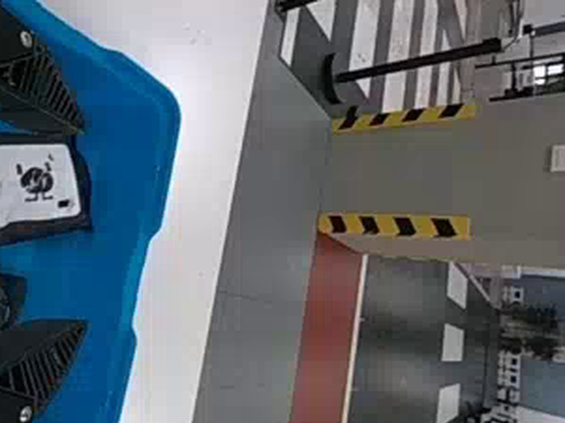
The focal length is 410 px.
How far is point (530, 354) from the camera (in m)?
10.59
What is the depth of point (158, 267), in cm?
44.3
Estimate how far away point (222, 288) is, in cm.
177.3
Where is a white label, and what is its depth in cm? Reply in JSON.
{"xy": [30, 173], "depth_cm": 27.6}
